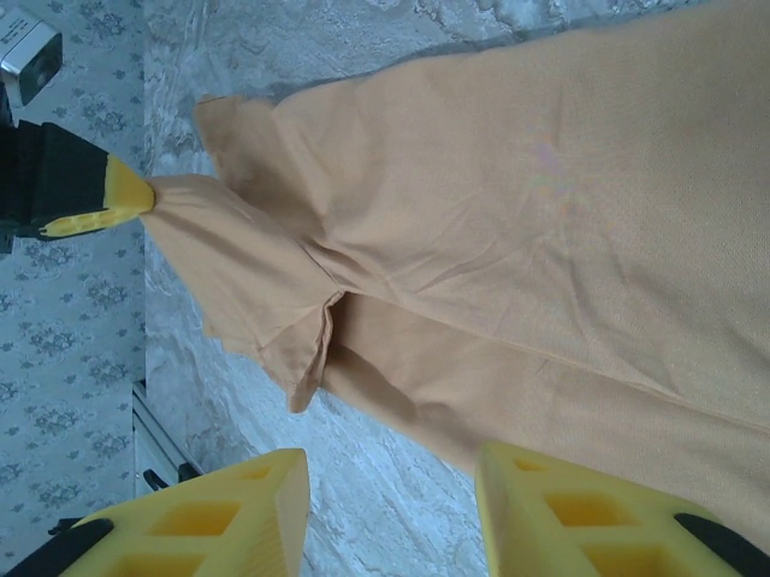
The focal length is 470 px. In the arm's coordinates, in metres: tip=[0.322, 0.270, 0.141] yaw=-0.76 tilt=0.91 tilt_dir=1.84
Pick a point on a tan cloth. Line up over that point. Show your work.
Tan cloth: pixel (531, 222)
Spot straight below the gripper: (632, 374)
Error right in the picture ≈ -0.039 m
Error up in the picture ≈ 0.060 m
Picture right, in the arm's axes = (cos(yaw), sin(yaw)) = (cos(-0.76), sin(-0.76)) = (0.725, -0.689)
Picture up, in the arm's axes = (-sin(yaw), cos(yaw)) = (0.689, 0.725)
Move = error right · picture right + error up · picture up = -0.039 · (0.725, -0.689) + 0.060 · (0.689, 0.725) = (0.013, 0.070) m
New position = tip + move = (0.322, 0.270) + (0.013, 0.070) = (0.335, 0.340) m
Distance to move = √(0.013² + 0.070²) = 0.071 m
Lined up already (within 0.02 m)? 0.071 ≥ 0.02, so no
